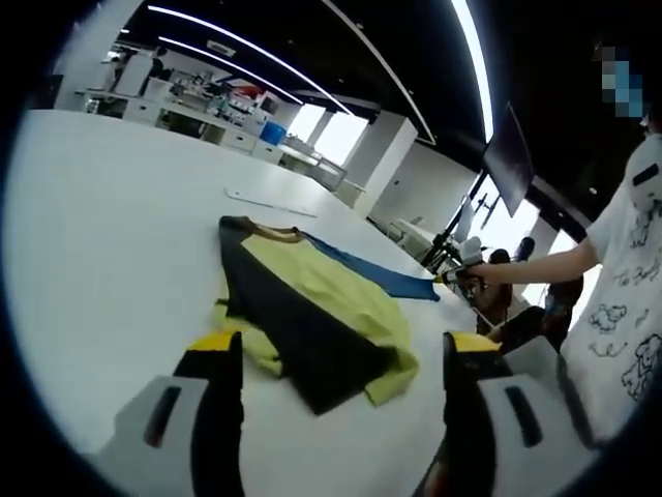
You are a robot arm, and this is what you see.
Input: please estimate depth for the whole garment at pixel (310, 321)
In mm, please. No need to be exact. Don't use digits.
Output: Two hundred twenty-nine millimetres.
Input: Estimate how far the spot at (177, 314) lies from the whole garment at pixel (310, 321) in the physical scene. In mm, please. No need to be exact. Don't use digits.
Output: One hundred forty-three millimetres.
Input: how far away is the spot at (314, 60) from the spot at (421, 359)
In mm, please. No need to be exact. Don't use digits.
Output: Five thousand two hundred eighty-nine millimetres.
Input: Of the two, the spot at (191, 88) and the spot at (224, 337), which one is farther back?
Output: The spot at (191, 88).
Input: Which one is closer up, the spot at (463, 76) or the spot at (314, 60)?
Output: The spot at (463, 76).
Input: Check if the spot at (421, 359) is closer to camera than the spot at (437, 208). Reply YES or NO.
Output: YES.
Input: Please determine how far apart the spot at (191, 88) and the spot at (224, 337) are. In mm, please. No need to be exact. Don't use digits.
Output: Six thousand four hundred thirty-four millimetres.
